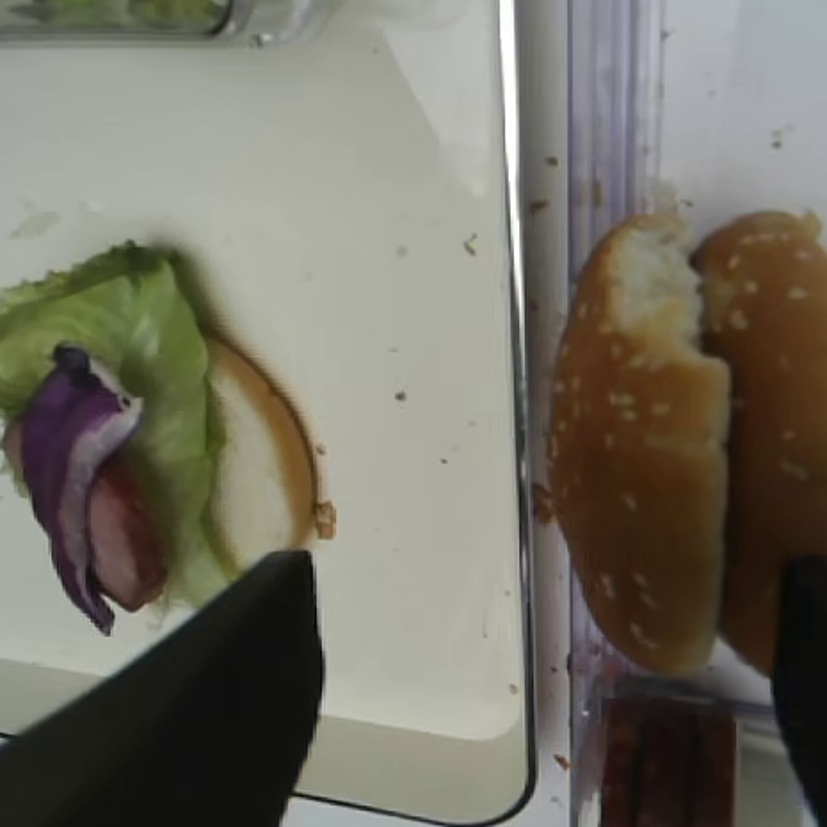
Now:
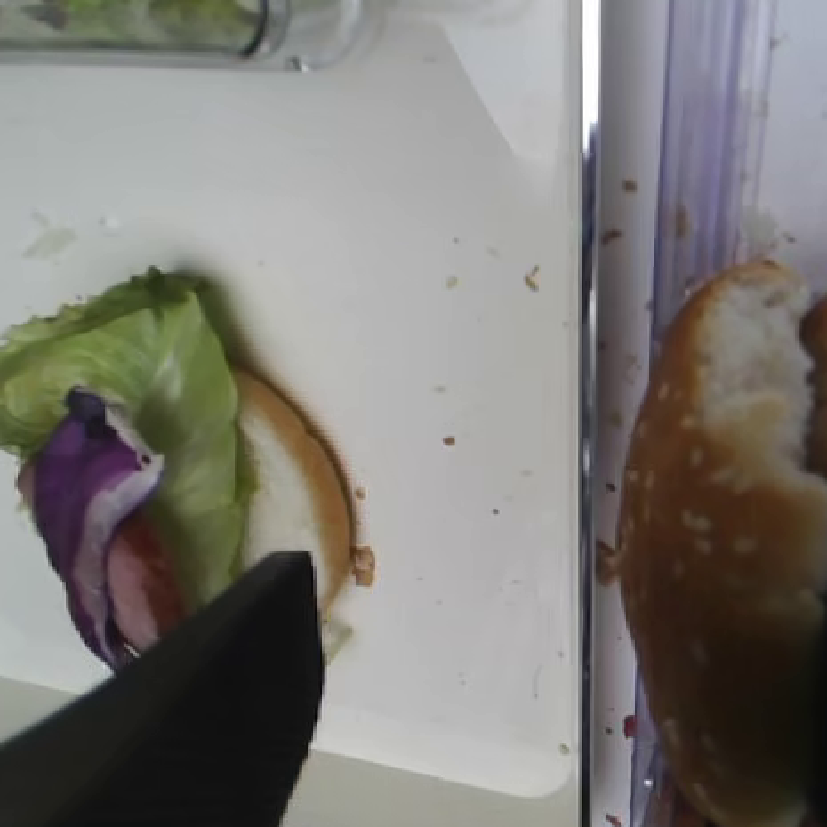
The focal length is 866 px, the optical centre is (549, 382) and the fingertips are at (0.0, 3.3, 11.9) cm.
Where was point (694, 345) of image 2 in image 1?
[606, 272]
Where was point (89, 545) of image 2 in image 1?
[73, 486]
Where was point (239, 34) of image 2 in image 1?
[207, 20]
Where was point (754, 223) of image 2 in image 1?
[658, 190]
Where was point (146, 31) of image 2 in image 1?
[124, 20]
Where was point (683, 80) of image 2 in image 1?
[591, 69]
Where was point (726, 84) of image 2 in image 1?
[627, 71]
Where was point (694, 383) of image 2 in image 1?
[608, 298]
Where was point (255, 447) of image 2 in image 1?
[224, 403]
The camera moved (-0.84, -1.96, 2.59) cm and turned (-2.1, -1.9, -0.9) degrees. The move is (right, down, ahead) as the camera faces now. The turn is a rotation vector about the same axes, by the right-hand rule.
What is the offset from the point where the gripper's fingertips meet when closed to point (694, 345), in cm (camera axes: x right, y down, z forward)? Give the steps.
In image 1: (606, 272)
Lens distortion: small
With the camera's turn undone = (606, 272) rotated by (2.1, 1.9, 0.9) degrees = (637, 240)
Parallax in y = 240 - 345 = -105 px
Pixels from centre = 240 - 382 = -142 px
Depth = (focal length · move down - pixels from centre · move ahead) / parallax = (866 · (-1.96) - (-142) · 2.59) / (-105) = (-1697.36 - (-367.78)) / (-105) = -1329.58 / (-105) = 12.7 cm
Right of the camera = (x - centre x) · depth / focal length = (694 - 549) · 12.7 / 866 = 2.1 cm
Down from the camera = (y - centre y) · depth / focal length = (345 - 382) · 12.7 / 866 = -0.5 cm
Offset = (right, down, depth) - fingertips = (2.1, -0.5, 12.7) - (0.0, 3.3, 11.9) = (2.1, -3.8, 0.8) cm
Is that point where the fingertips would close? no
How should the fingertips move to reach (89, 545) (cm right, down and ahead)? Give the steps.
In image 1: (73, 486)
Lens distortion: small
With the camera's turn undone = (73, 486) rotated by (2.1, 1.9, 0.9) degrees = (110, 445)
Parallax in y = 445 - 545 = -100 px
Pixels from centre = 445 - 382 = 63 px
Depth = (focal length · move down - pixels from centre · move ahead) / parallax = (866 · (-1.96) - 63 · 2.59) / (-100) = (-1697.36 - 163.17) / (-100) = -1860.53 / (-100) = 18.6 cm
Right of the camera = (x - centre x) · depth / focal length = (89 - 549) · 18.6 / 866 = -9.9 cm
Down from the camera = (y - centre y) · depth / focal length = (545 - 382) · 18.6 / 866 = 3.5 cm
Offset = (right, down, depth) - fingertips = (-9.9, 3.5, 18.6) - (0.0, 3.3, 11.9) = (-9.9, 0.2, 6.7) cm
Is that point where the fingertips would close? no
